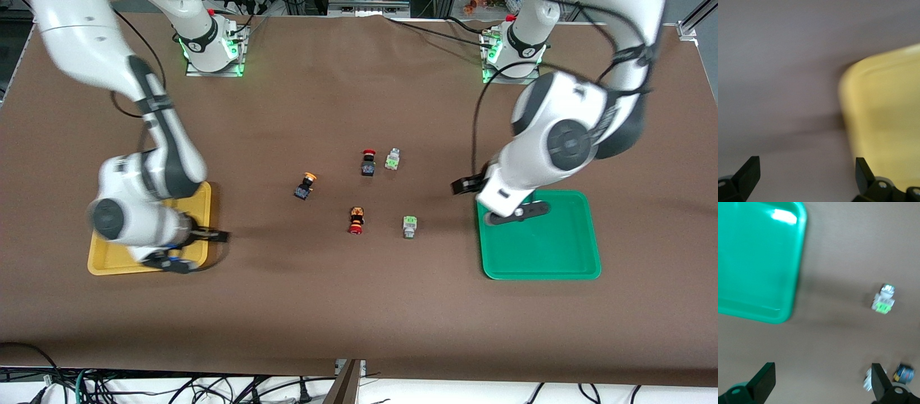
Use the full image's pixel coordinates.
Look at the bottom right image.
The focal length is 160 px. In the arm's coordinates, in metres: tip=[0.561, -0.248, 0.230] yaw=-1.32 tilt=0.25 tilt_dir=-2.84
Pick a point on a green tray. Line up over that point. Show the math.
Green tray: pixel (749, 261)
Where the gripper would land: (828, 298)
Error right in the picture ≈ -0.170 m
Error up in the picture ≈ 0.088 m
Picture right, in the arm's axes = (cos(yaw), sin(yaw)) = (cos(-1.32), sin(-1.32)) = (0.248, -0.969)
Picture up, in the arm's axes = (-sin(yaw), cos(yaw)) = (0.969, 0.248)
Move = error right · picture right + error up · picture up = -0.170 · (0.248, -0.969) + 0.088 · (0.969, 0.248) = (0.043, 0.187) m
Target = tip + move = (0.561, -0.248) + (0.043, 0.187) = (0.604, -0.061) m
Length of the move = √(0.043² + 0.187²) = 0.192 m
Lined up to begin with (within 0.02 m)? 0.192 ≥ 0.02, so no
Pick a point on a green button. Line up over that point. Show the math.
Green button: pixel (883, 300)
Where the gripper would land: (828, 298)
Error right in the picture ≈ 0.123 m
Error up in the picture ≈ 0.000 m
Picture right, in the arm's axes = (cos(yaw), sin(yaw)) = (cos(-1.32), sin(-1.32)) = (0.248, -0.969)
Picture up, in the arm's axes = (-sin(yaw), cos(yaw)) = (0.969, 0.248)
Move = error right · picture right + error up · picture up = 0.123 · (0.248, -0.969) + 0.000 · (0.969, 0.248) = (0.031, -0.119) m
Target = tip + move = (0.561, -0.248) + (0.031, -0.119) = (0.592, -0.367) m
Length of the move = √(0.031² + (-0.119)²) = 0.123 m
Lined up to begin with (within 0.02 m)? 0.123 ≥ 0.02, so no
